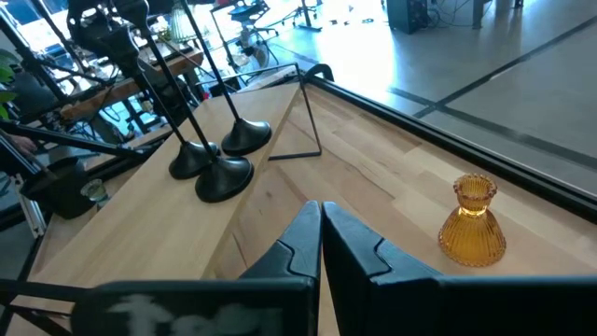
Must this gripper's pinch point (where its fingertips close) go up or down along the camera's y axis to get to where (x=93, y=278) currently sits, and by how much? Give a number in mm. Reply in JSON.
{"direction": "down", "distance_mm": 81}

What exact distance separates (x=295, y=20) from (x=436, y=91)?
3020 millimetres

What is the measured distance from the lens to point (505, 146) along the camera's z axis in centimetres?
164.0

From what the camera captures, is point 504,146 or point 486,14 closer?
point 504,146

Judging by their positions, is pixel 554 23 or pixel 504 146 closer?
pixel 504 146

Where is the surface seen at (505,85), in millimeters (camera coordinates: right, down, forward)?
(1434, -577, 2076)

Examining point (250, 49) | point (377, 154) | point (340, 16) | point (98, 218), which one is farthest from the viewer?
point (340, 16)

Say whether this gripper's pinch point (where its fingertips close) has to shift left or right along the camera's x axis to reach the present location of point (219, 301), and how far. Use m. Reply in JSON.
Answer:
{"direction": "left", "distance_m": 0.019}

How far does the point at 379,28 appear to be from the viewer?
3.782m

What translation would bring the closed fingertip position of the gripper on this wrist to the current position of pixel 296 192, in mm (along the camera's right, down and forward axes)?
(-12, 21, 409)

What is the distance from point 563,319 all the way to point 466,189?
0.310 metres

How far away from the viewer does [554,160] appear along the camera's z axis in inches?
58.00

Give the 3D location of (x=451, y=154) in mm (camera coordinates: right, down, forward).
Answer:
(245, -23, 478)

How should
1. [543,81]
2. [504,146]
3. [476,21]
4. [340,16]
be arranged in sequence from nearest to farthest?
[504,146] → [543,81] → [476,21] → [340,16]

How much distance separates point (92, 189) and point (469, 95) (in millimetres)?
2277

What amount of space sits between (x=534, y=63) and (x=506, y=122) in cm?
78.8

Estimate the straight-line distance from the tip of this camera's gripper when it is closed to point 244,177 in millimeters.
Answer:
220

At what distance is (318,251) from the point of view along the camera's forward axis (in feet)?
0.229

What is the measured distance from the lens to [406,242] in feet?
1.252

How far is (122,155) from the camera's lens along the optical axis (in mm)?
763

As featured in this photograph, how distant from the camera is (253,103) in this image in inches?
19.42

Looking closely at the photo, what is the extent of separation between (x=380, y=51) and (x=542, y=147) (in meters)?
2.024

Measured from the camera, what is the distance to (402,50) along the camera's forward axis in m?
3.040

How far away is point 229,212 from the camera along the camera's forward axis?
29.5 cm

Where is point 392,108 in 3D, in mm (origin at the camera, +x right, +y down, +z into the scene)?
(191, -121, 610)

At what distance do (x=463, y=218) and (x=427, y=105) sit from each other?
6.718 ft
